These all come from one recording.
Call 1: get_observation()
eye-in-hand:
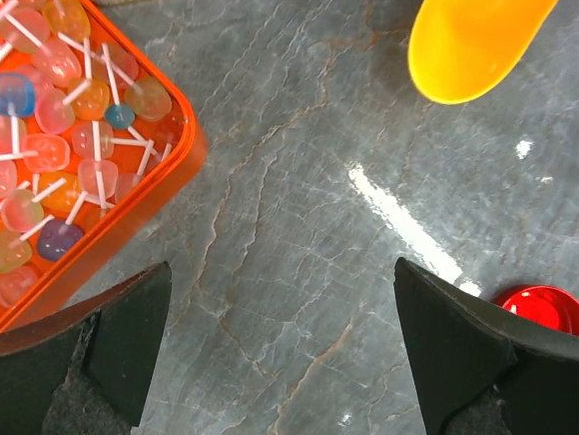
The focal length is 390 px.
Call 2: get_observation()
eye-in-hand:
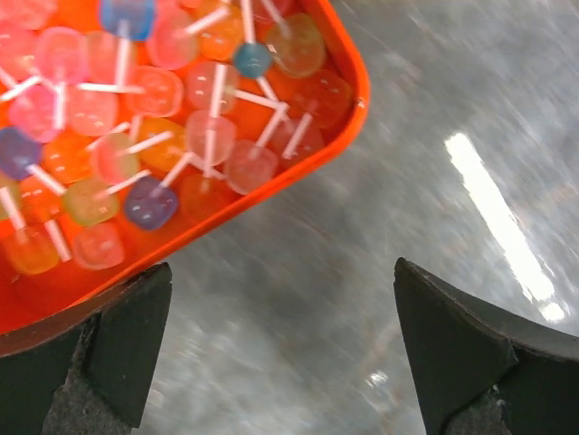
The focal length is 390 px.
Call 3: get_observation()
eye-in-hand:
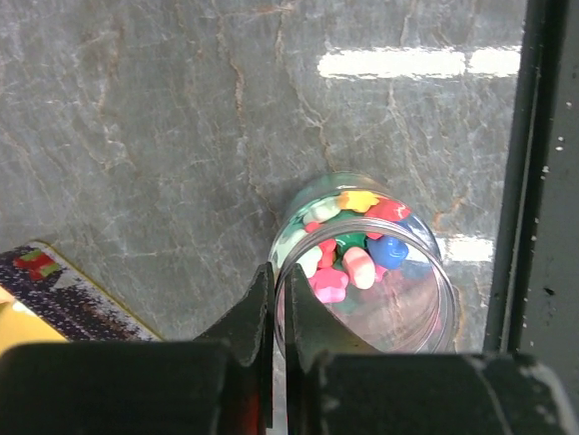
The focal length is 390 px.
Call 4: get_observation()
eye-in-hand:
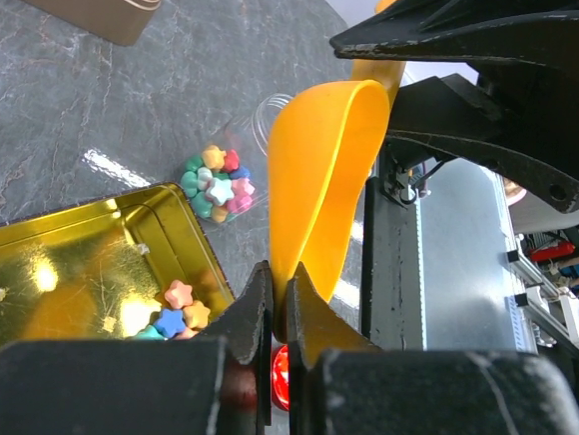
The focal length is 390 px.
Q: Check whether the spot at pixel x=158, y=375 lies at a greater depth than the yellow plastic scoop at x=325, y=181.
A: No.
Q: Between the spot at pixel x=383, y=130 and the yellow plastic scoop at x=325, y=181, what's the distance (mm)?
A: Roughly 73 millimetres.
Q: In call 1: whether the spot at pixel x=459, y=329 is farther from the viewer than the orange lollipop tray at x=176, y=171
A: No.
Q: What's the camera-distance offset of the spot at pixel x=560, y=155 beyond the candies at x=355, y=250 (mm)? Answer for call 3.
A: Roughly 43 millimetres.
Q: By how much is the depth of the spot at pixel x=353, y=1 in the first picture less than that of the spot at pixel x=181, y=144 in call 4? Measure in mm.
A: 155 millimetres.
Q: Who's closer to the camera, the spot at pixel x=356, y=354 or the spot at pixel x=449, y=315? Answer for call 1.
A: The spot at pixel x=449, y=315.
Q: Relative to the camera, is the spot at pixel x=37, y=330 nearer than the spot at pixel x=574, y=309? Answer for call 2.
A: Yes.
